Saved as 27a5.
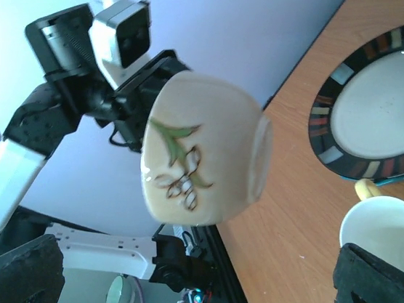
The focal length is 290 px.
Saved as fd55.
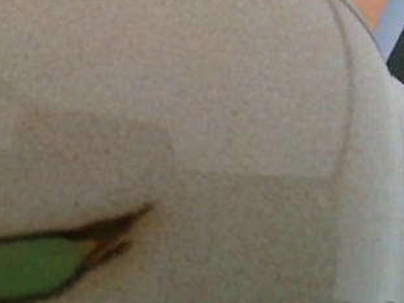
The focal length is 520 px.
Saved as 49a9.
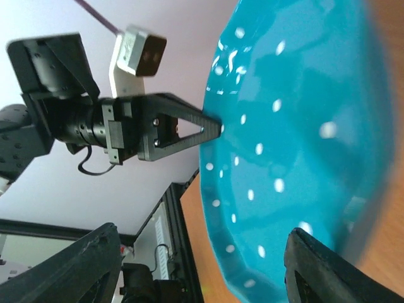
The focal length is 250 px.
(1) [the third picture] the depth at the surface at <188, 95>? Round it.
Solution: About 23 in
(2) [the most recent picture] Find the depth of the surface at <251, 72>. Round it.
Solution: About 8 in
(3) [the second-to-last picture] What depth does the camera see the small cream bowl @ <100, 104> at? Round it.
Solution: About 2 in
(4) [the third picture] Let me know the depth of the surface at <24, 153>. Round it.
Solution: About 11 in
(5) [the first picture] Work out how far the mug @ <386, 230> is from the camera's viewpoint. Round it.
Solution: About 13 in
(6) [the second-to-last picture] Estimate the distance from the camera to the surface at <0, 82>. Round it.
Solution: About 2 in
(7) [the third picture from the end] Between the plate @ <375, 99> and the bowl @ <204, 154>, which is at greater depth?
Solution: The plate
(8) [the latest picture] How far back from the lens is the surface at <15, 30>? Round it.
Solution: About 17 in
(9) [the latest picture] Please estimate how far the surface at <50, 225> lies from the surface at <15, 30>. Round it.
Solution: About 22 in
